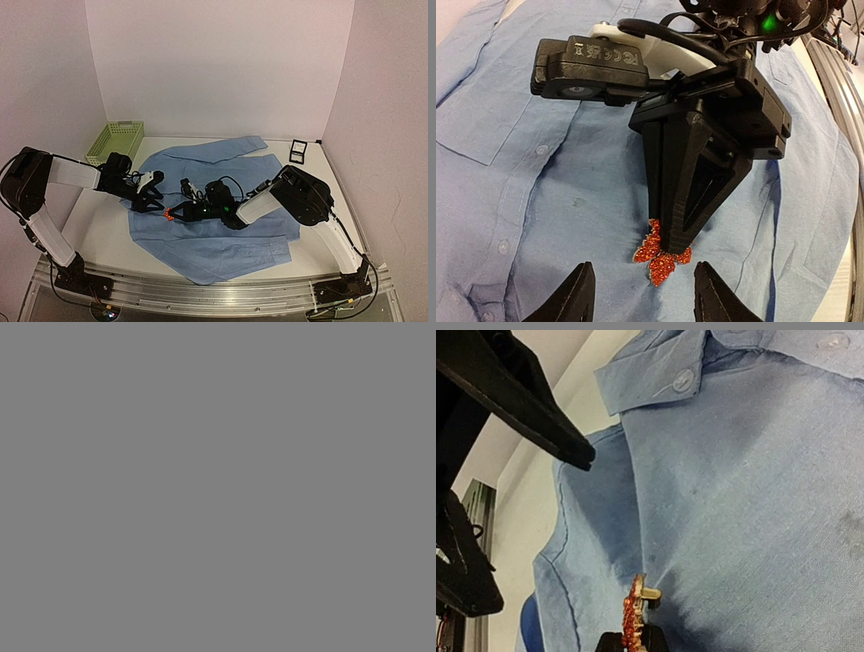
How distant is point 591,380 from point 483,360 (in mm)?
262

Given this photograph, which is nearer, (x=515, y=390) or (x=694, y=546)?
(x=515, y=390)

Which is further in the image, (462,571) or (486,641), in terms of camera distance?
(486,641)

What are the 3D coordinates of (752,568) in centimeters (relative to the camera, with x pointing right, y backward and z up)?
(3.2, -10.0, -2.4)

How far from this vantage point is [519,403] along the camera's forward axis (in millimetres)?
79

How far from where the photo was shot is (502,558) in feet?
1.069

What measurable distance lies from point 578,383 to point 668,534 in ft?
0.914

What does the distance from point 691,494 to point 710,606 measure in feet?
0.145

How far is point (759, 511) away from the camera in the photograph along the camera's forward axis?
107 mm

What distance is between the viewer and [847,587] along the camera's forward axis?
0.255 feet

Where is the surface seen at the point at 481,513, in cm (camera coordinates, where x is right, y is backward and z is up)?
(-23.4, -43.9, -3.3)

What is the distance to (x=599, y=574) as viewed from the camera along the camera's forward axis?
156mm

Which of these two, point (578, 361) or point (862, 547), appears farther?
point (578, 361)

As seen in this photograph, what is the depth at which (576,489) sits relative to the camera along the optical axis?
7.55 inches

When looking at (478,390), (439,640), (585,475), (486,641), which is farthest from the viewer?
(439,640)

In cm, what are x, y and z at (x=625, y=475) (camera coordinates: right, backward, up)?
(-1.3, -18.0, 0.8)

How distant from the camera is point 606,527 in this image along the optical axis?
0.165m

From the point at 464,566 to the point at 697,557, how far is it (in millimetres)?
78

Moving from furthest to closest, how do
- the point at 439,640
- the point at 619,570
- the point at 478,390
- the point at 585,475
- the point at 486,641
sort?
the point at 439,640 > the point at 486,641 > the point at 585,475 > the point at 619,570 > the point at 478,390

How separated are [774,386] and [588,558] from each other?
0.391 feet

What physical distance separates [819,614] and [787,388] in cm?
8.2

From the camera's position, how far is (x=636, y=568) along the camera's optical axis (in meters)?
0.140

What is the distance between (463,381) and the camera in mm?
78
